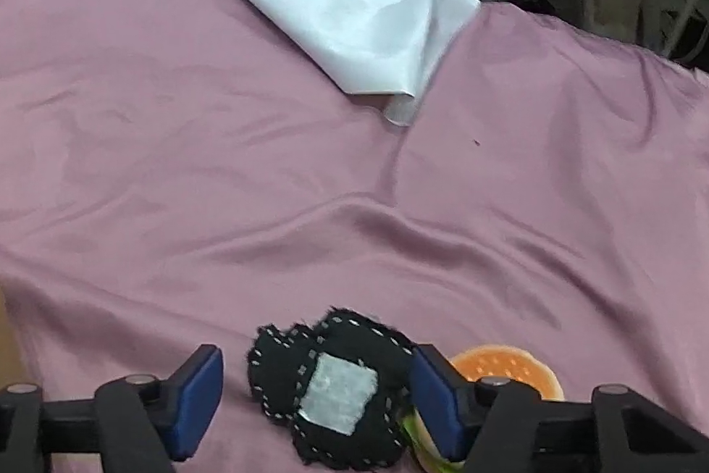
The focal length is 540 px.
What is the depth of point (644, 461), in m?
0.06
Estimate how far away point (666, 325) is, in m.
0.22
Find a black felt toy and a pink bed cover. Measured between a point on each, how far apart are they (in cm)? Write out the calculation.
Black felt toy: at (286, 356), depth ≈ 19.1 cm
Pink bed cover: at (161, 180), depth ≈ 26.3 cm
Offset across the image ≈ 9.7 cm
Depth offset = 26.3 - 19.1 = 7.2 cm
Total distance = √(offset across the image² + depth offset²) = √(9.7² + 7.2²) = 12.1 cm
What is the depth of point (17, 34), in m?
0.34
